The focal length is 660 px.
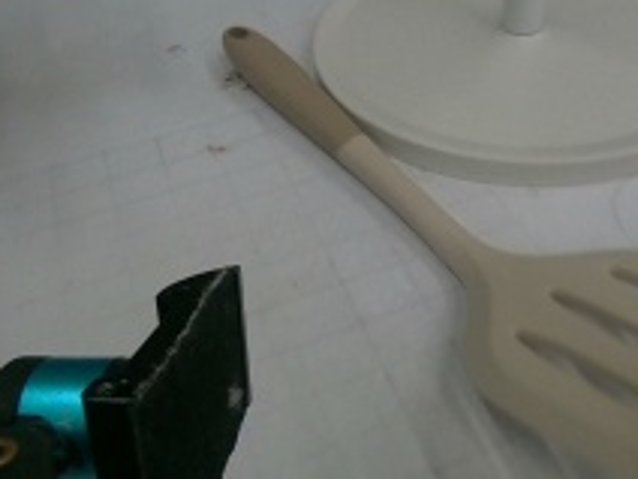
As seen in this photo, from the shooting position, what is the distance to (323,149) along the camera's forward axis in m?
0.287

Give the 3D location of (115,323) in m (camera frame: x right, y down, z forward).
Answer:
(-0.071, 0.030, 0.236)

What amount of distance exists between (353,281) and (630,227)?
0.343 feet

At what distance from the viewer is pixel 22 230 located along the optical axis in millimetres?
280

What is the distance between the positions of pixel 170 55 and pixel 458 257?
214 millimetres

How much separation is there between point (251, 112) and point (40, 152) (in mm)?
98

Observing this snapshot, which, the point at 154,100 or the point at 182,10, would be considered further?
the point at 182,10

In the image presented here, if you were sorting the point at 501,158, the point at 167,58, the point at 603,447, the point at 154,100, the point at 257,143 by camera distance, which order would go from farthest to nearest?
1. the point at 167,58
2. the point at 154,100
3. the point at 257,143
4. the point at 501,158
5. the point at 603,447

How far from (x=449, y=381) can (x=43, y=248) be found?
17.0 cm

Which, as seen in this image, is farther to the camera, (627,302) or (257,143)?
(257,143)

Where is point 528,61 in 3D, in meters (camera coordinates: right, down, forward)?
(0.096, -0.081, 0.298)

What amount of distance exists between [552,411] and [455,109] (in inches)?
5.90

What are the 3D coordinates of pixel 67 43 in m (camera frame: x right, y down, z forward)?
(-0.140, -0.109, 0.390)

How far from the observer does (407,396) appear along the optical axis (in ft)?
0.646

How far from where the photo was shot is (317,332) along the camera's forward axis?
0.220 metres

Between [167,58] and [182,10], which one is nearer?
[167,58]

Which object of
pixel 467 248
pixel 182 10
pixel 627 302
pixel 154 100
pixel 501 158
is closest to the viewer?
pixel 627 302

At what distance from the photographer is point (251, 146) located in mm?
299

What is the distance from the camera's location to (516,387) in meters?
0.176

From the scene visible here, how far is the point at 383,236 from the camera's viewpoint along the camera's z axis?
0.248 metres

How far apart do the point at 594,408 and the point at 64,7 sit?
390 millimetres

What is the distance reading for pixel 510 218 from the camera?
24.5 cm

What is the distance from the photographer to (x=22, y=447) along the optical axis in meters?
0.066
